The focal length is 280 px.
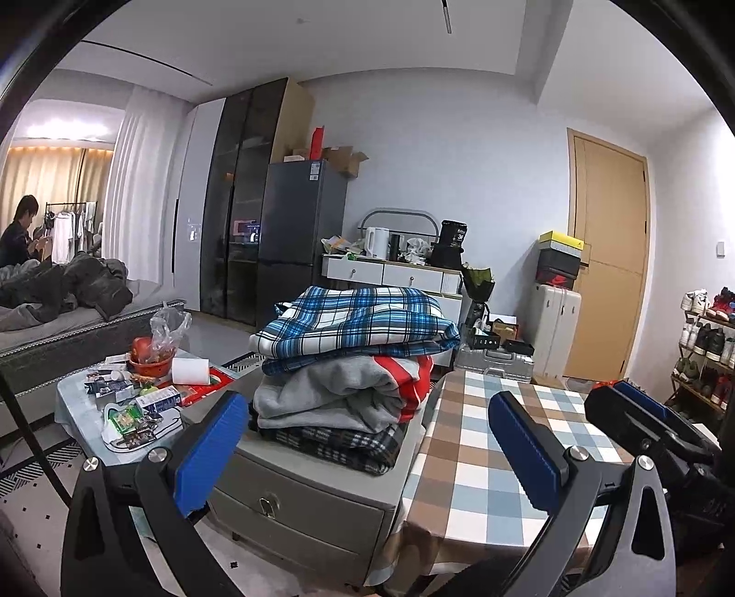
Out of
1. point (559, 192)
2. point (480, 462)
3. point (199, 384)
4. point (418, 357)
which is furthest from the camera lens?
point (559, 192)

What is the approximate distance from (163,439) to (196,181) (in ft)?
6.710

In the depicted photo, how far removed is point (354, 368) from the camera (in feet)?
0.871

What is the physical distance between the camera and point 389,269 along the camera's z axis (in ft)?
5.220

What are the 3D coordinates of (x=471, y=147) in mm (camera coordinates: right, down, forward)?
(754, -1188, 1678)

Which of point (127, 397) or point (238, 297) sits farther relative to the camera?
point (238, 297)

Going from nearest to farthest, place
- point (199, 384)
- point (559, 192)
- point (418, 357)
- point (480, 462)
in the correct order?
point (418, 357), point (480, 462), point (199, 384), point (559, 192)

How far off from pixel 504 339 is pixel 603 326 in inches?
42.05

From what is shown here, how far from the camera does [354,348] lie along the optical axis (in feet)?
0.883

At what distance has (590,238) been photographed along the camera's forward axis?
1557 millimetres

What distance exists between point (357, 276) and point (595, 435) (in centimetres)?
141.2

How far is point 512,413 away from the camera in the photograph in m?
0.088

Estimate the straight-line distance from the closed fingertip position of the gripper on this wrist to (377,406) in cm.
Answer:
15.7

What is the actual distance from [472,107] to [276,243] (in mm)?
1743

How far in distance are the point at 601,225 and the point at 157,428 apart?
2.568 m

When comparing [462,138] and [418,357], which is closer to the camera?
[418,357]

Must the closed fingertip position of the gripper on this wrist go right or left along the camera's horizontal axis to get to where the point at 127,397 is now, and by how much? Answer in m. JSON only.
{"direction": "left", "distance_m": 0.490}

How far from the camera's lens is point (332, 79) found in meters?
1.784

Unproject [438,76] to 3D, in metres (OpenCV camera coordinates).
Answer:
(0.565, -1.855, 1.596)

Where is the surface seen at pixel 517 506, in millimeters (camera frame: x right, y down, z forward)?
(219, 279, 298)

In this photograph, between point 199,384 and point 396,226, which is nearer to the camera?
point 199,384

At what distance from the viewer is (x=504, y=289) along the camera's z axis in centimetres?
181.3

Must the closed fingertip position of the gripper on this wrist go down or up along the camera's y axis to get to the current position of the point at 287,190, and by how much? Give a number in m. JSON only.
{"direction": "up", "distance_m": 0.787}

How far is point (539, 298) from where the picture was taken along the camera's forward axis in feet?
5.057

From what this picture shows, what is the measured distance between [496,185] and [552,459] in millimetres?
2069

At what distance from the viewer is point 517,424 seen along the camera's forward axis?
0.084m

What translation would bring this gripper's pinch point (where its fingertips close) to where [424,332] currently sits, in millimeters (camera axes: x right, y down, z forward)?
(56, -17, 140)
